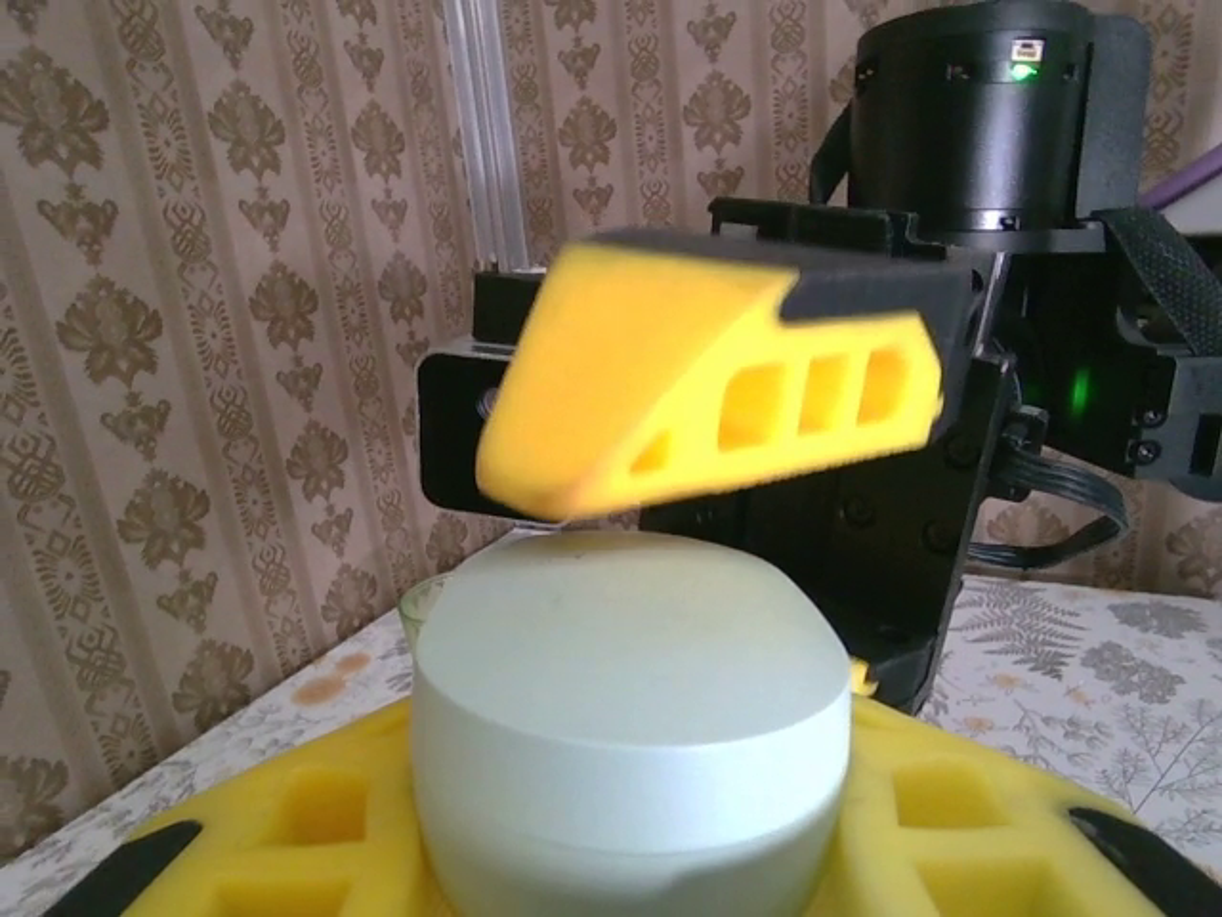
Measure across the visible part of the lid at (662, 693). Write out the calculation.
Physical size ≈ 3.6 cm
Opposite edges: (417, 680), (848, 703)
Apparent size = sqrt((848 - 417)^2 + (703 - 680)^2) = 432 px
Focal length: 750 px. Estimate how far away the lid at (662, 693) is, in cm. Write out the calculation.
Distance = focal length * physical size / apparent size = 750 * 3.6 / 432 = 6.2 cm
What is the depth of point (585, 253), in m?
0.094
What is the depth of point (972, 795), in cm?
6.6
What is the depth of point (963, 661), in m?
0.541
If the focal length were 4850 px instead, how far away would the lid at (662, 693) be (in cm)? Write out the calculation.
Distance = focal length * physical size / apparent size = 4850 * 3.6 / 432 = 40.4 cm
